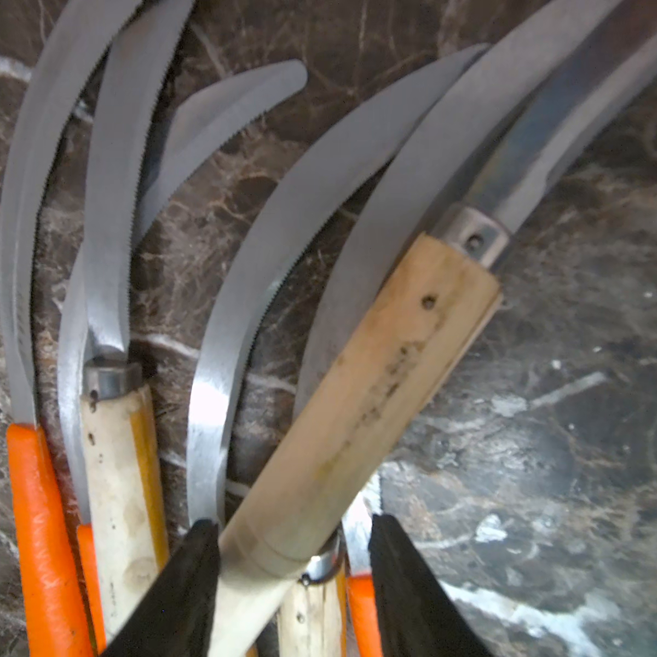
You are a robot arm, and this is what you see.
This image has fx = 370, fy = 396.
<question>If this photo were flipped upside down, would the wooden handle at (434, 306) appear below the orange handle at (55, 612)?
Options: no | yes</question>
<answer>yes</answer>
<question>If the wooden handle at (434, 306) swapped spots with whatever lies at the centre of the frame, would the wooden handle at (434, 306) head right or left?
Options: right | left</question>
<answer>left</answer>
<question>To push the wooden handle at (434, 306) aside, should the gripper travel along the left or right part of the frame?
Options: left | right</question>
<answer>right</answer>
